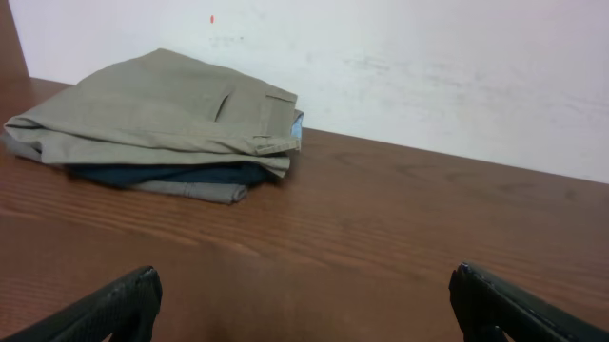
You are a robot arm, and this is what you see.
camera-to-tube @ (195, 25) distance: Can't see any tube.
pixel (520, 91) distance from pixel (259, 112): 46 cm.
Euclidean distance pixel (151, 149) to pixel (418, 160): 45 cm.
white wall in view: True.
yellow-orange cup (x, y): Not in this picture.
